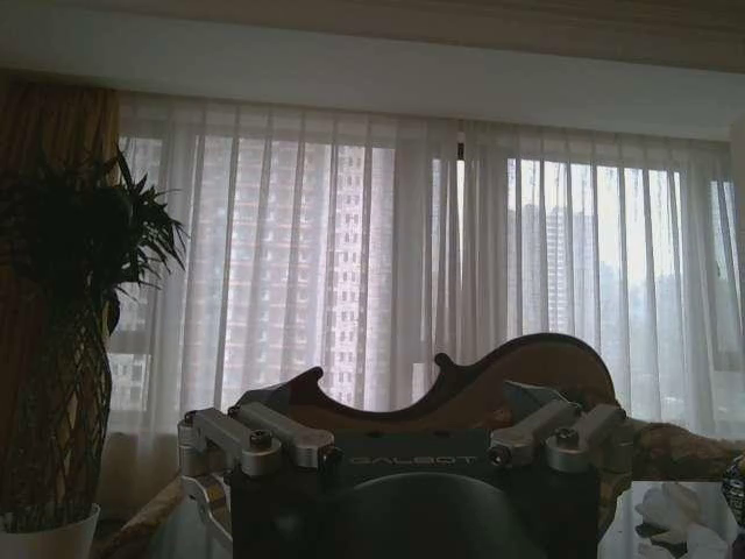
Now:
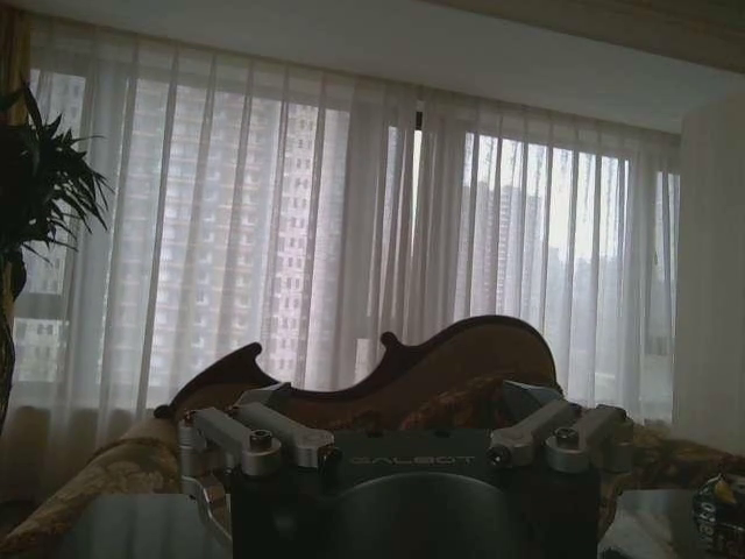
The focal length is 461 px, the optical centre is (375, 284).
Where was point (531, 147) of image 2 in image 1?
[574, 167]
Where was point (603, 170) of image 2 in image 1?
[652, 184]
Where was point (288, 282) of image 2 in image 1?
[343, 315]
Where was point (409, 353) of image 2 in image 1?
[462, 373]
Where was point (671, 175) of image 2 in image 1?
[726, 183]
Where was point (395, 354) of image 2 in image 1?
[449, 374]
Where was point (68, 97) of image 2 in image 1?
[148, 158]
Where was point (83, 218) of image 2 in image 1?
[164, 261]
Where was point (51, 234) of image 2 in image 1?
[141, 276]
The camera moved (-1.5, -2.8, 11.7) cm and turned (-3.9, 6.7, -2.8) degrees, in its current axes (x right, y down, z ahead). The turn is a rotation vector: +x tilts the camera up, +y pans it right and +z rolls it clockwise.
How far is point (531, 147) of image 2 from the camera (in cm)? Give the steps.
Match in image 1: (574, 167)
Lens distortion: small
Without the rotation = (574, 167) rotated by (3.9, -6.7, 2.8) degrees = (522, 147)
Parallax in x = 522 − 531 = -9 px, too small to triangulate
Depth by eye ≈ 282.0 cm
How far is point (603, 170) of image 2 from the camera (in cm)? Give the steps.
Match in image 1: (652, 184)
Lens distortion: small
Without the rotation = (652, 184) rotated by (3.9, -6.7, 2.8) degrees = (592, 170)
Parallax in x = 592 − 603 = -11 px
Pixels from centre = 592 − 375 = 217 px
Depth = (focal length × move right − pixels from centre × move ahead) / parallax = (461 × (-1.5) − 217 × 11.7) / (-11) = (-691.5 − 2538.9) / (-11) = -3230.4 / (-11) = 293.7 cm
